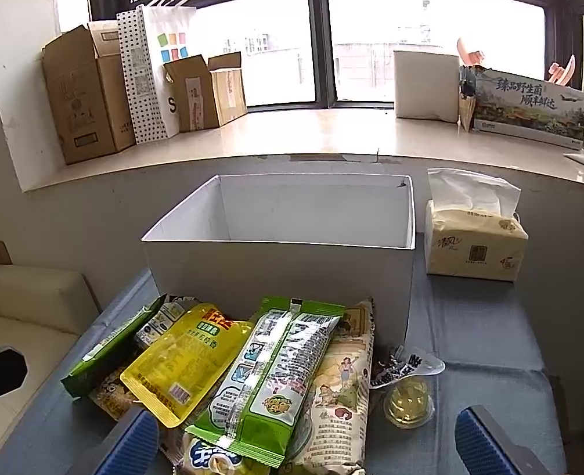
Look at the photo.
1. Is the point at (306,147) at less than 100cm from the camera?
Yes.
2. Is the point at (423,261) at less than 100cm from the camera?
Yes.
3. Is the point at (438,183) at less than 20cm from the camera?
No.
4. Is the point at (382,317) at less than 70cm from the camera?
Yes.
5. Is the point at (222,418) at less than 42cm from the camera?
Yes.
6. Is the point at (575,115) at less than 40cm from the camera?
No.
